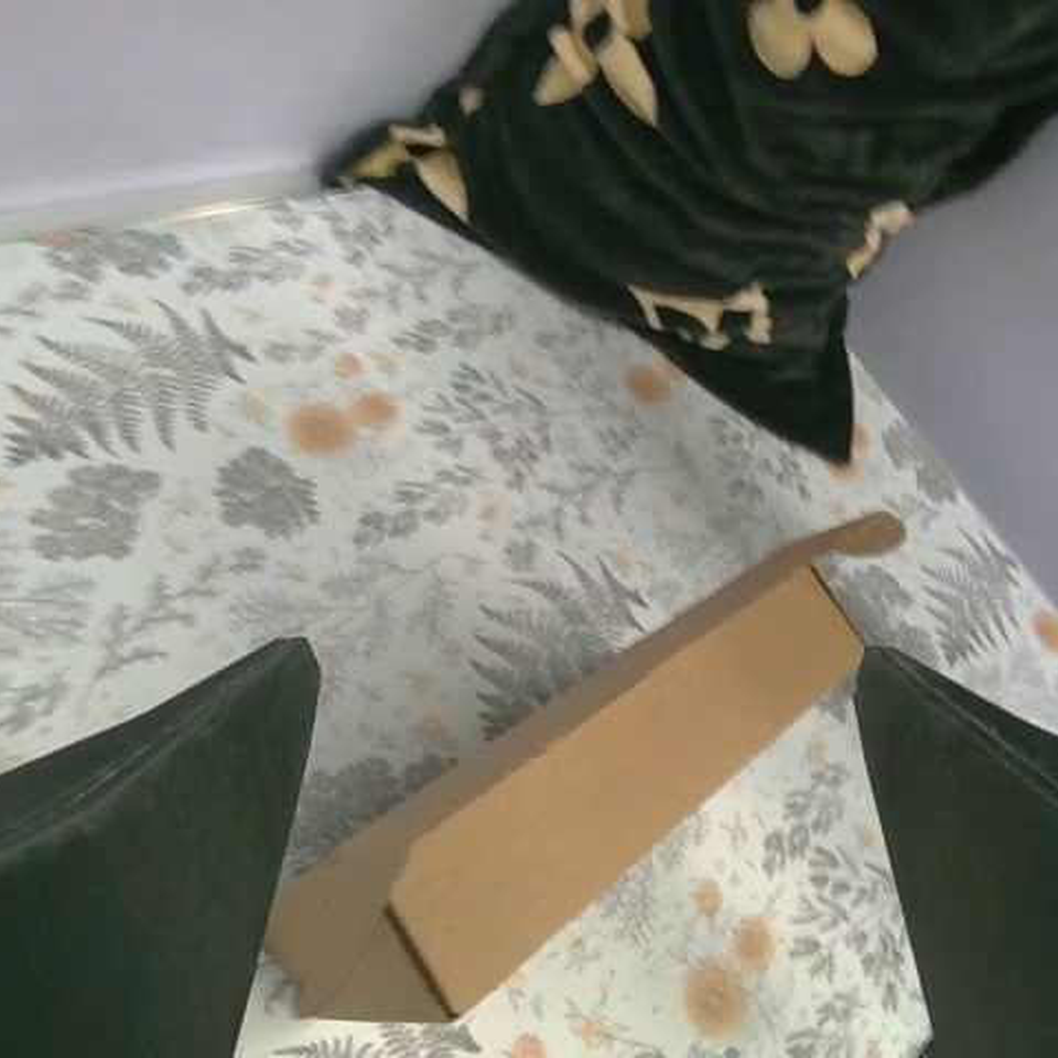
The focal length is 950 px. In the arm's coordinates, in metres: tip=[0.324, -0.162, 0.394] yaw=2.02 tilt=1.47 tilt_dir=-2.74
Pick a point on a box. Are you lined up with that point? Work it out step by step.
Box: pixel (408, 924)
Going straight down, the gripper lands at: (261, 991)
Offset right in the image ≈ 0.022 m
Offset up in the image ≈ -0.002 m
Image right, in the arm's axes = (cos(yaw), sin(yaw)) = (cos(2.02), sin(2.02)) = (-0.434, 0.901)
Image up, in the arm's axes = (-sin(yaw), cos(yaw)) = (-0.901, -0.434)
Move = offset right × image right + offset up × image up = 0.022 × (-0.434, 0.901) + (-0.002) × (-0.901, -0.434) = (-0.008, 0.021) m
New position = tip + move = (0.324, -0.162) + (-0.008, 0.021) = (0.316, -0.141) m
Length of the move = √((-0.008)² + 0.021²) = 0.022 m
Lined up (within 0.02 m)? 0.022 ≥ 0.02, so no
